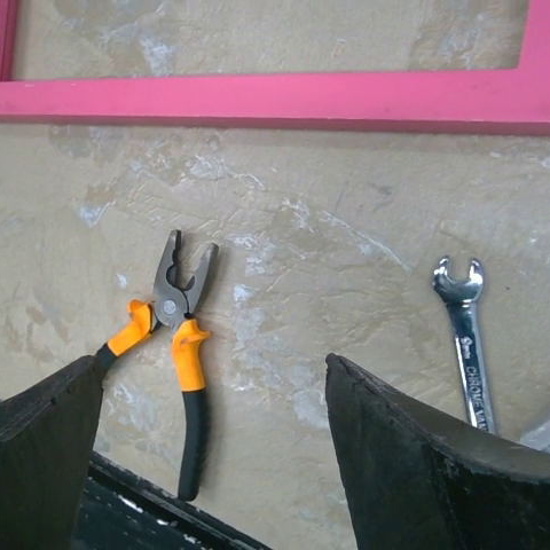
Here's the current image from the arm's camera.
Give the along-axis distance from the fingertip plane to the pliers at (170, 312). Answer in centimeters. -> Close to 8.9 cm.
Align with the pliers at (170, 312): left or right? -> The pliers at (170, 312)? left.
